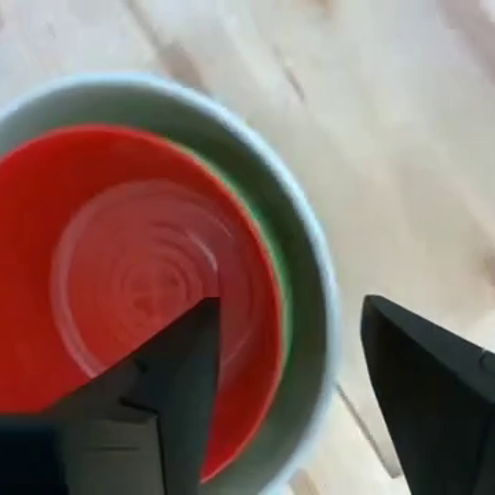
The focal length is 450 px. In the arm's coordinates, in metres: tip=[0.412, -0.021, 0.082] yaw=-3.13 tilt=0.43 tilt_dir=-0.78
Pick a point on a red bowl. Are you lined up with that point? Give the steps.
Red bowl: at (26, 316)
Going straight down, the gripper lands at: (345, 276)
Offset right in the image ≈ -0.116 m
Offset up in the image ≈ -0.014 m
Image right, in the arm's axes = (cos(yaw), sin(yaw)) = (cos(-3.13), sin(-3.13)) = (-1.000, -0.012)
Image up, in the arm's axes = (-sin(yaw), cos(yaw)) = (0.012, -1.000)
Move = offset right × image right + offset up × image up = -0.116 × (-1.000, -0.012) + (-0.014) × (0.012, -1.000) = (0.116, 0.015) m
Target = tip + move = (0.412, -0.021) + (0.116, 0.015) = (0.528, -0.006) m
Distance to move = √(0.116² + 0.015²) = 0.117 m
Lined up (within 0.02 m)? 0.117 ≥ 0.02, so no
